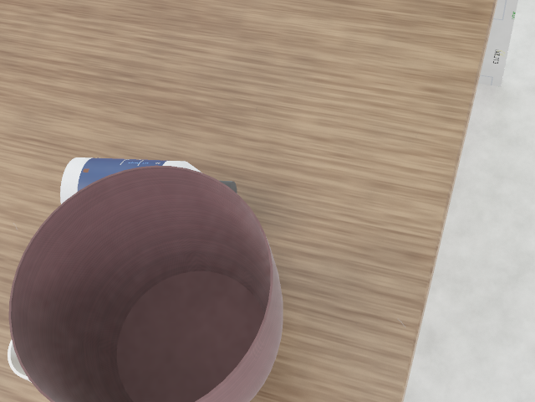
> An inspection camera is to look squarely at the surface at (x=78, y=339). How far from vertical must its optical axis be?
77°
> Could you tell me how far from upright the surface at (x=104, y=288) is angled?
17°
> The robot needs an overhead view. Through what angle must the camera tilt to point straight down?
29°
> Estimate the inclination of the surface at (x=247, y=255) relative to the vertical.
14°
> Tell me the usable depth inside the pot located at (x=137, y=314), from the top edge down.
13.4 cm
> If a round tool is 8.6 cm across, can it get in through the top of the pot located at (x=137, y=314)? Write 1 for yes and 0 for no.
1
